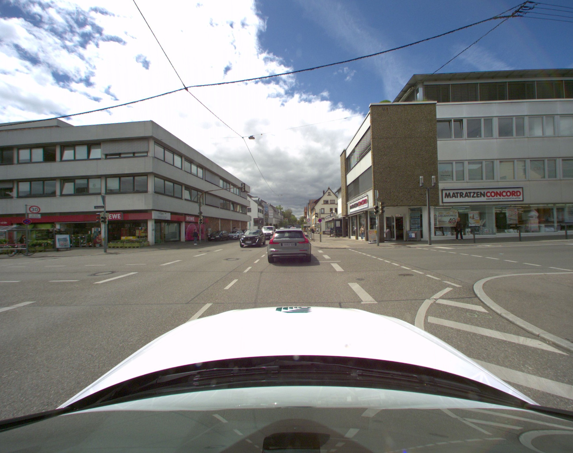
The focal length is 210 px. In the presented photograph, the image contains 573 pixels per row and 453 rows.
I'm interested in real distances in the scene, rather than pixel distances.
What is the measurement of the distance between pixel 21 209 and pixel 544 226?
160ft

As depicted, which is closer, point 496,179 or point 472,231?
point 496,179

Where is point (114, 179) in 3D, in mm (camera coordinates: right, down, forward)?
(-18289, -4689, 22264)

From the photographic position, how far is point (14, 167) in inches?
896

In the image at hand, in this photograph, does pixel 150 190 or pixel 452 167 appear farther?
pixel 150 190

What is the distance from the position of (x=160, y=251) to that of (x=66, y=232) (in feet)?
52.0

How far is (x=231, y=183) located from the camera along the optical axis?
4327 centimetres

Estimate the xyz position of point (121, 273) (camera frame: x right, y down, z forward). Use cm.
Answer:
(-611, 171, 778)

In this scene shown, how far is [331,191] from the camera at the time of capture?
66.3 meters

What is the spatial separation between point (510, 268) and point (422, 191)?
11.3 m

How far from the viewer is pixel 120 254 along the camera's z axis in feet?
51.9

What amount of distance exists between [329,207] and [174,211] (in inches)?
1919

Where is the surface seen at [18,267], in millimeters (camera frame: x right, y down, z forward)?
(-12589, 1932, 9908)

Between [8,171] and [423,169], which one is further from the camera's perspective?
[8,171]

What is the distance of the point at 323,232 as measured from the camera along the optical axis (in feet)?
157

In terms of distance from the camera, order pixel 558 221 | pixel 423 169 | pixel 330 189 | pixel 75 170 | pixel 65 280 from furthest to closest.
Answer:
pixel 330 189 > pixel 75 170 > pixel 558 221 > pixel 423 169 > pixel 65 280

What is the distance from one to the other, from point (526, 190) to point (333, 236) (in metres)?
20.9

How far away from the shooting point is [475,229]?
17913mm

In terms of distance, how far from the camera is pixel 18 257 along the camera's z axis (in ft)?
49.8

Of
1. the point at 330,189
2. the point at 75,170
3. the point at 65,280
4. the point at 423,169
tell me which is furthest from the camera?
the point at 330,189

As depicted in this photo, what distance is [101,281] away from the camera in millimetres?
6426

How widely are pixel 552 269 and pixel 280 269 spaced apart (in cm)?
804

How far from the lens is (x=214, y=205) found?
116ft
